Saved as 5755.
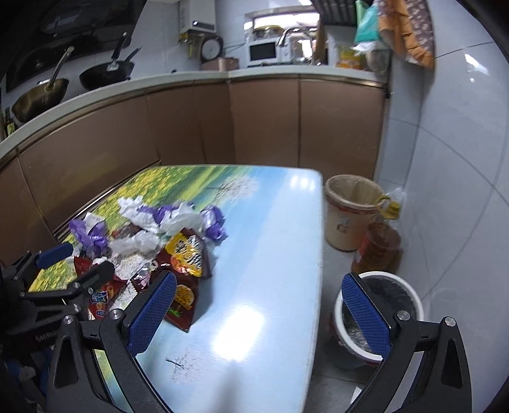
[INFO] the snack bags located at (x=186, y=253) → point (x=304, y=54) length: 1.678 m
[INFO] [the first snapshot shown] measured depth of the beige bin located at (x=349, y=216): 0.713 m
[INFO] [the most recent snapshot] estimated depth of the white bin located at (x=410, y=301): 0.365 m
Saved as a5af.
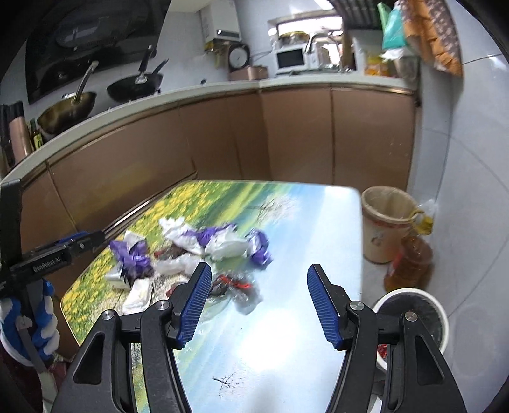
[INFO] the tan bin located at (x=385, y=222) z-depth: 0.631 m
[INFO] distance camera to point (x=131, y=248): 0.341 m
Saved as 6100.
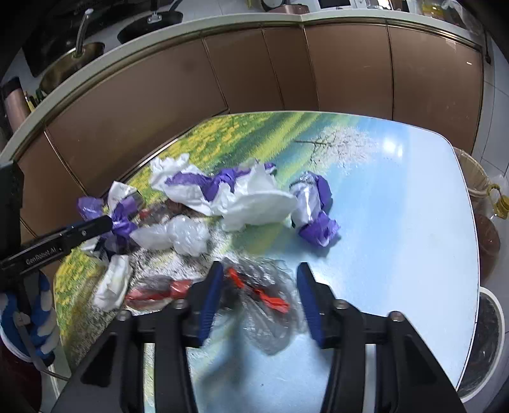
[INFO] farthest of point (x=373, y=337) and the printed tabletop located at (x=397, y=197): the printed tabletop located at (x=397, y=197)
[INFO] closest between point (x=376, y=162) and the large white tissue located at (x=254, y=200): the large white tissue located at (x=254, y=200)
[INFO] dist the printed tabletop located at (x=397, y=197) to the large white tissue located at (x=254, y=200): 0.141 m
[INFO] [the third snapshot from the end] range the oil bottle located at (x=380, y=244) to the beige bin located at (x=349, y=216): 0.176 m
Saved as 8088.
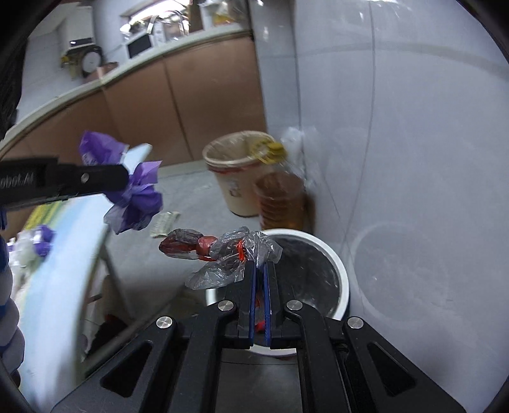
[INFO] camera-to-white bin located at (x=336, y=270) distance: 0.326 m
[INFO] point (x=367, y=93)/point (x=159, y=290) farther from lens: point (x=159, y=290)
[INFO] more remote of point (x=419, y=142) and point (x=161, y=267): point (x=161, y=267)
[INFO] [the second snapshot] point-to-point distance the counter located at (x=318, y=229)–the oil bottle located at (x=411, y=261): 0.451 m
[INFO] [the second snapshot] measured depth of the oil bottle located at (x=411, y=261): 0.511 m
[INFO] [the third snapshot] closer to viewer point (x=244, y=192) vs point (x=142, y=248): point (x=244, y=192)
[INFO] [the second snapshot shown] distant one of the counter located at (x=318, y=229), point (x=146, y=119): point (x=146, y=119)
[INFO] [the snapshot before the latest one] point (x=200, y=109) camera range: 0.575 m
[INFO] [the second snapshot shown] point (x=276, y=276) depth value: 0.289 m
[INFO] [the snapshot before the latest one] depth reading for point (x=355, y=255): 0.137 m
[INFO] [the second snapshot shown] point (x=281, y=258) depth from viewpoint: 0.317 m
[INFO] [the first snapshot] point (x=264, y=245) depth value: 0.287 m
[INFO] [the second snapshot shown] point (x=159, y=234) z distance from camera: 0.427 m
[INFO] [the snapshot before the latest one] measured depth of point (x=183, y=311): 0.070 m
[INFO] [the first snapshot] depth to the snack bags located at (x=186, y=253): 0.211 m
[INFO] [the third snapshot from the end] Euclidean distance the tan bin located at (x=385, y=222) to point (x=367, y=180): 0.449 m
